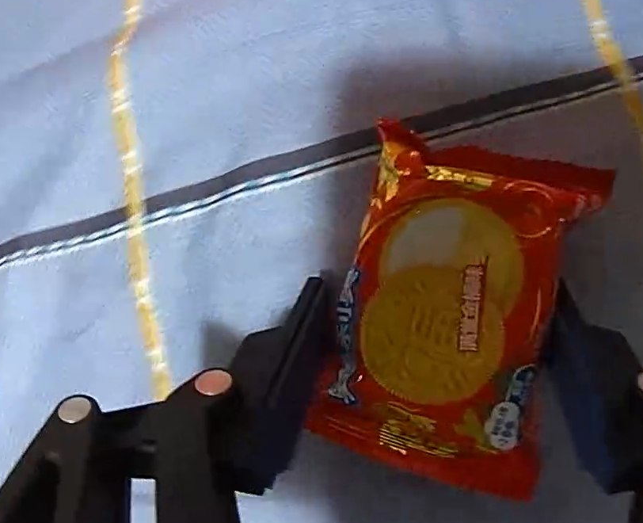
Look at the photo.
The camera sees the red biscuit packet @ (458, 321) at a depth of 10.2 cm.
Pixel (538, 496) sits 11.3 cm from the camera.
Pixel (87, 326) lies at roughly 14.7 cm from the camera.
The actual distance between pixel (335, 193) and the red biscuit packet @ (458, 321) is close to 5.1 cm.
In the real scene, pixel (87, 326) and pixel (321, 299) are separated by 8.5 cm, point to point.
Seen from the camera, pixel (335, 193) lies at a depth of 13.2 cm.
